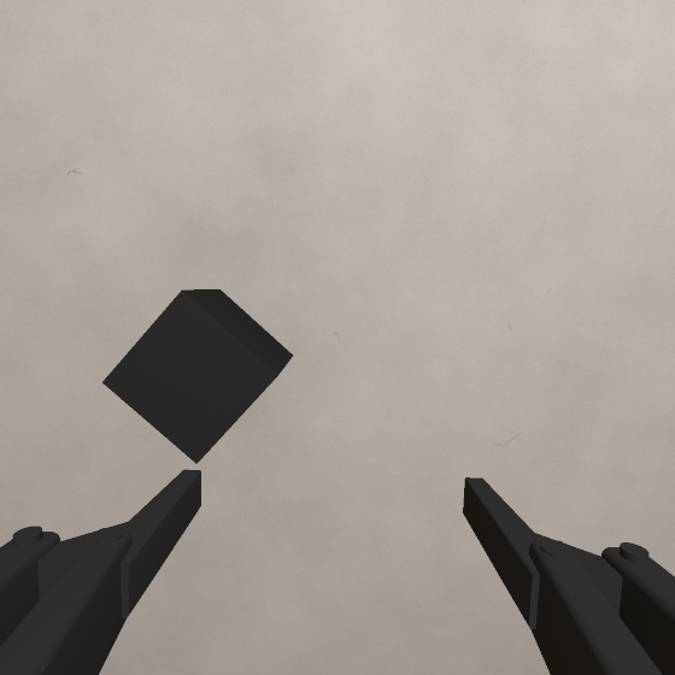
Depth-wise, along the approach, the cube lies in front of the fingers by 32 millimetres.
The sideways and vertical offset from the gripper's axis to the cube is 47 millimetres left and 29 millimetres up.
Reaching point column 573, row 499 means the fingers travel 109 millimetres right, 39 millimetres down and 74 millimetres forward.
You point straight at point column 58, row 156 after moving 118 millimetres left and 113 millimetres up.
